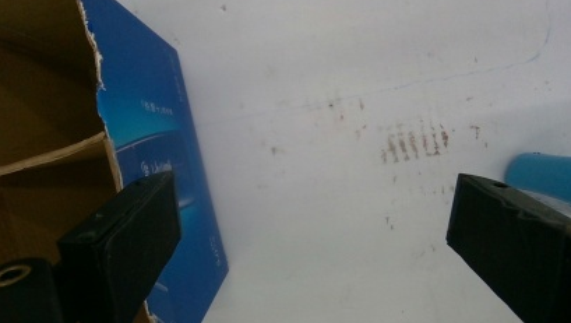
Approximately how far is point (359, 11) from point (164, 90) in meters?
0.209

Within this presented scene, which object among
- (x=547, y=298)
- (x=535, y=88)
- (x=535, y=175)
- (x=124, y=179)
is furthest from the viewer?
(x=535, y=88)

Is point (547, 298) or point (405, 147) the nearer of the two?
point (547, 298)

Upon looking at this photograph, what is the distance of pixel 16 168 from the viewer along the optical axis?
0.168 m

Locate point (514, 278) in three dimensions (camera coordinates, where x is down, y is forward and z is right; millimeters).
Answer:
(28, 72, 55)

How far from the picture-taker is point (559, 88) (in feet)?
1.029

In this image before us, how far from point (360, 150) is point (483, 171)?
0.133 metres

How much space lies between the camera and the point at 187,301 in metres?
0.222

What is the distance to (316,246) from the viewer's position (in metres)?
0.334

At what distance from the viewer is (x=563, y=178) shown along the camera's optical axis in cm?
25.4

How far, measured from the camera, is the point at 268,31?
1.032ft

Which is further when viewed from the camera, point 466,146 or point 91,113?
point 466,146

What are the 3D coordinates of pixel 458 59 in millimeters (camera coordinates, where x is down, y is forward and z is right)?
(-105, 313, 179)

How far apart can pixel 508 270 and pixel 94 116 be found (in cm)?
34.6

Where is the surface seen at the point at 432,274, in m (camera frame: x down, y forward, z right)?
(0.126, 0.335, 0.163)

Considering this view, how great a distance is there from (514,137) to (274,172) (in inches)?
10.08

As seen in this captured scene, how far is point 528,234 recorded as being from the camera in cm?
6.8

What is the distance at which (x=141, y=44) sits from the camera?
9.10 inches

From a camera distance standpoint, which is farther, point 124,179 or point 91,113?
point 91,113

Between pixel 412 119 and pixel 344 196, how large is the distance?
4.26 inches

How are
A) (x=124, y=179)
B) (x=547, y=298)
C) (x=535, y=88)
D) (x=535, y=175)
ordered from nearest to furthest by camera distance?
(x=547, y=298)
(x=124, y=179)
(x=535, y=175)
(x=535, y=88)

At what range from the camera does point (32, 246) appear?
8.22 inches

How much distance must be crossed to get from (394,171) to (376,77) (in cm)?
10.0
